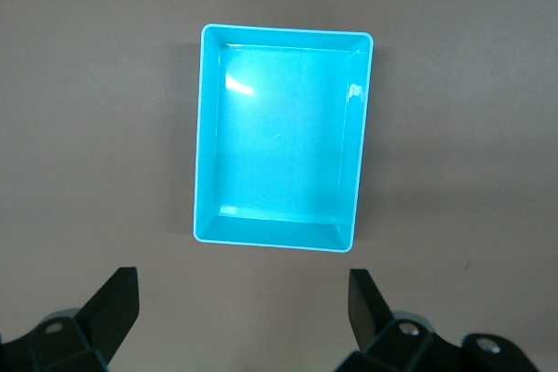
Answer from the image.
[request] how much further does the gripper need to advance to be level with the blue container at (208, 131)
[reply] 418 mm
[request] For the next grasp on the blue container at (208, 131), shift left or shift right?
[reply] left
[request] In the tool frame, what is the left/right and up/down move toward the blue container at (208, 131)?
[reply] left: 82 mm, up: 63 mm
